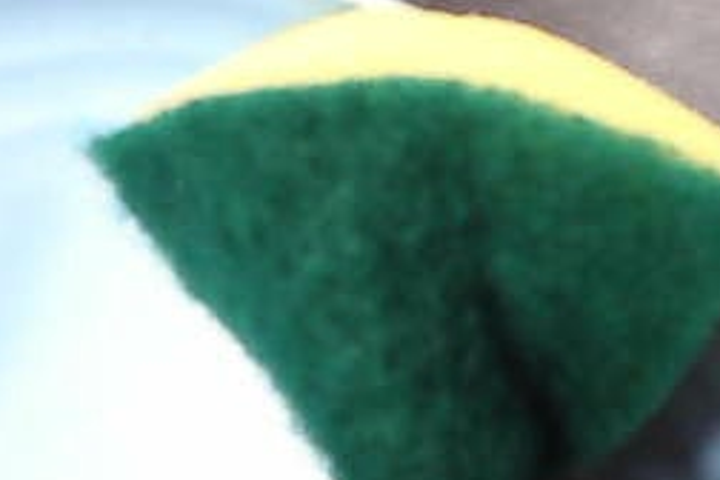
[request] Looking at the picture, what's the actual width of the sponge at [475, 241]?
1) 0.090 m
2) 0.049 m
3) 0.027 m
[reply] 2
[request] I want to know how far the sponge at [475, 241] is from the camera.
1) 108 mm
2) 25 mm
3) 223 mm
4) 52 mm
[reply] 1
